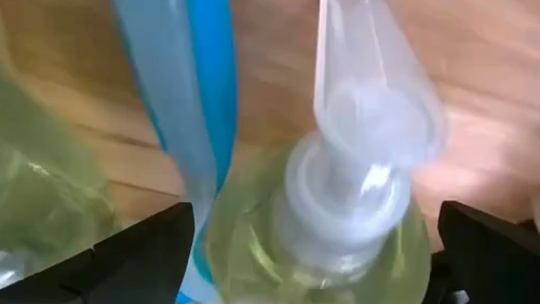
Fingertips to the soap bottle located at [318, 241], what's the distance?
0.7 in

